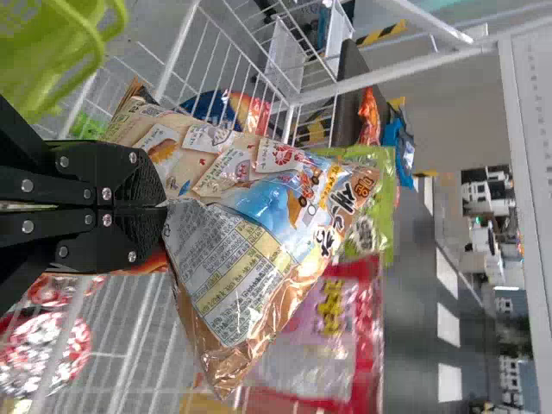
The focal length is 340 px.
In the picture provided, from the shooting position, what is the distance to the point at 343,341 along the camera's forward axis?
1.181ft

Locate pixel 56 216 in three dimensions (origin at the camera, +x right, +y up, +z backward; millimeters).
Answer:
(-71, -4, -107)

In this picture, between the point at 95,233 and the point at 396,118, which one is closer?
the point at 95,233

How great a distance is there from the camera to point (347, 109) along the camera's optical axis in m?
1.325

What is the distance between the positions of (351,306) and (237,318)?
0.245m

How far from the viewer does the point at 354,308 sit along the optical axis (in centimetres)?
37.1

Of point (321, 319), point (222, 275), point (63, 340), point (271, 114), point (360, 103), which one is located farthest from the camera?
point (360, 103)

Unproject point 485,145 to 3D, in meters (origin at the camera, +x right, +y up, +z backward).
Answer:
(1.220, 0.356, -2.004)

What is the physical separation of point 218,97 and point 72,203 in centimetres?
48.6

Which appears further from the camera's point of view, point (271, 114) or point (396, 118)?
point (396, 118)

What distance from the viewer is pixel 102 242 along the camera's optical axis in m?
0.125

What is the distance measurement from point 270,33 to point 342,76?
3.915ft

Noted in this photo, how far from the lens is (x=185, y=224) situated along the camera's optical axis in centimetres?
17.3

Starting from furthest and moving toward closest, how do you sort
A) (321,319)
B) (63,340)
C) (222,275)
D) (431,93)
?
(431,93), (321,319), (63,340), (222,275)

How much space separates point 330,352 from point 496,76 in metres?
1.870

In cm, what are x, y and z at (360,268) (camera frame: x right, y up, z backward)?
(9.4, -7.5, -39.7)

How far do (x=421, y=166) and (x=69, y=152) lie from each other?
2.418m

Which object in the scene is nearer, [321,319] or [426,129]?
[321,319]

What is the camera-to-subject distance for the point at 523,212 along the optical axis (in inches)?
13.97

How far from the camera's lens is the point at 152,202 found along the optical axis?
0.530 feet

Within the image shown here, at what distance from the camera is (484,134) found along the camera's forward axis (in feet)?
6.381

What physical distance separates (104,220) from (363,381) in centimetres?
32.5

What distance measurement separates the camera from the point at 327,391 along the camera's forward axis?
1.164 feet
